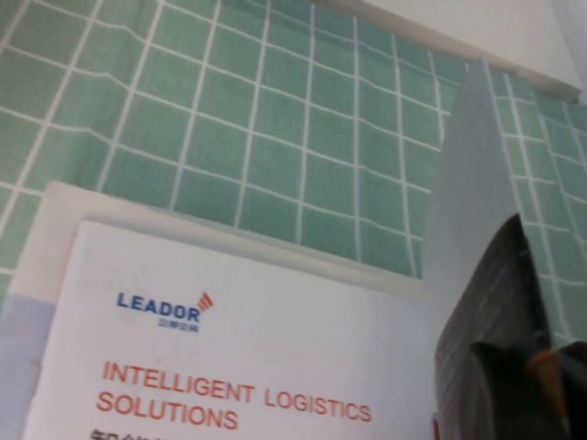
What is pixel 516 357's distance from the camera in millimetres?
103

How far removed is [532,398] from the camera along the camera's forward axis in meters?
0.09

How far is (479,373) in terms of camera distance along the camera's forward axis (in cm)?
10.1

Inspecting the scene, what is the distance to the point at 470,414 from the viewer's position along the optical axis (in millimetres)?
107
